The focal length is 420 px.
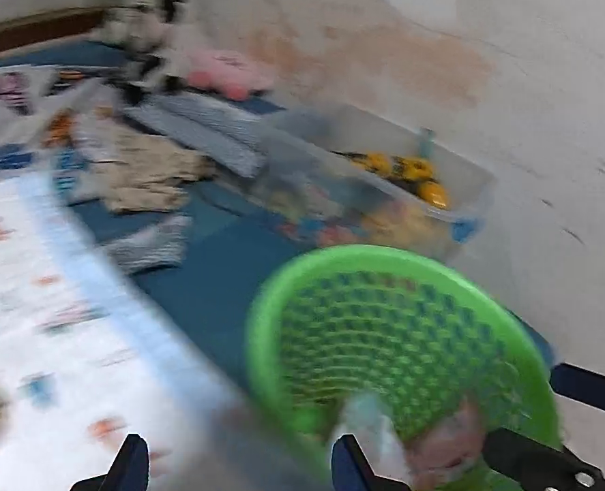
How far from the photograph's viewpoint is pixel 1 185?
41.2 centimetres

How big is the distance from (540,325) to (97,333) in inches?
36.92

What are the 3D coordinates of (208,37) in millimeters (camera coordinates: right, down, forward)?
(-254, -650, 1156)

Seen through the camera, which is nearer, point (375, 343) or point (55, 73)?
point (375, 343)

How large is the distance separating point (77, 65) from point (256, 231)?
2.506ft

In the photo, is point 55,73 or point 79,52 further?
point 79,52

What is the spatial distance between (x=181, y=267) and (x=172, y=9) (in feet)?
2.62

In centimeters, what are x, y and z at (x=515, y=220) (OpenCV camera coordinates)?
(47.4, -7.6, 85.3)

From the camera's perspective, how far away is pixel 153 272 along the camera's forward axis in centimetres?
77.0

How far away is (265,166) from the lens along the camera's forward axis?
89.2 centimetres

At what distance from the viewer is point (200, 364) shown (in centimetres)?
26.5

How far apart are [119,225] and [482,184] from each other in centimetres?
79.8

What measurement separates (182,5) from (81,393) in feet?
3.84

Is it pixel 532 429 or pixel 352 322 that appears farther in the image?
pixel 352 322

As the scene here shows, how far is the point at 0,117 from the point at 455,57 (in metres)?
1.07

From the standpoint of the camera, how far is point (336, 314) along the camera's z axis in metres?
0.41

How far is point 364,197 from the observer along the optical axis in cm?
75.7

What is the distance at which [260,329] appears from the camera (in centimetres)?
28.4

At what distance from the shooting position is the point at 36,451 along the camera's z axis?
0.19 metres

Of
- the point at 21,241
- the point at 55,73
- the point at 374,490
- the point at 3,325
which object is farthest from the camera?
the point at 55,73

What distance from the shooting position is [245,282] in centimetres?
79.6

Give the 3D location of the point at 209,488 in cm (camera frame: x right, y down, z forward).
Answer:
(-4.9, 13.3, 19.8)

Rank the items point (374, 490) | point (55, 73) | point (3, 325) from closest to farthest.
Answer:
point (374, 490) < point (3, 325) < point (55, 73)
